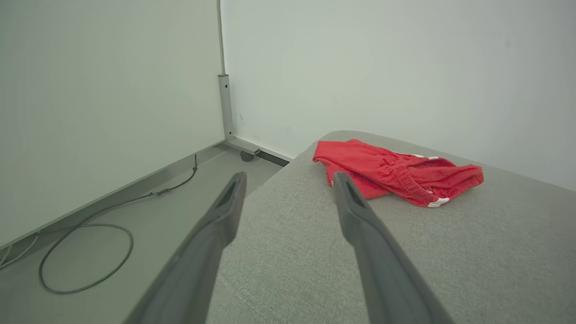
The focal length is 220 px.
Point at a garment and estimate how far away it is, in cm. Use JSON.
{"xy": [396, 173], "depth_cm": 29.5}
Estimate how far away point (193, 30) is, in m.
0.73
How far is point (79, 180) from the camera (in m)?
0.58
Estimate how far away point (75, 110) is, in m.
0.54
